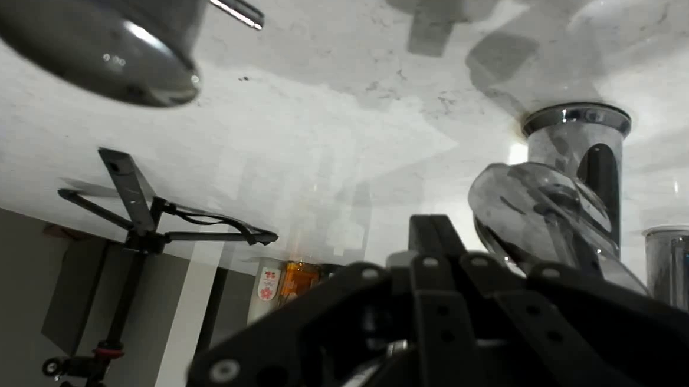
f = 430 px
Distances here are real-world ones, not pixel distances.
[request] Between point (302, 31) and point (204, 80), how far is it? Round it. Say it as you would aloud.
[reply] nine centimetres
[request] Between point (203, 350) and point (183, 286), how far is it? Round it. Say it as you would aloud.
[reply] forty-two centimetres
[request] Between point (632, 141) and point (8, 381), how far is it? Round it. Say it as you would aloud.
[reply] three hundred sixty-eight centimetres
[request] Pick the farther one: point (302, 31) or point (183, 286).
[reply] point (183, 286)
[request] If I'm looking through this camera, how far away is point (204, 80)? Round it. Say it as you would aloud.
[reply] twenty-five centimetres
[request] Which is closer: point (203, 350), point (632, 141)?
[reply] point (632, 141)
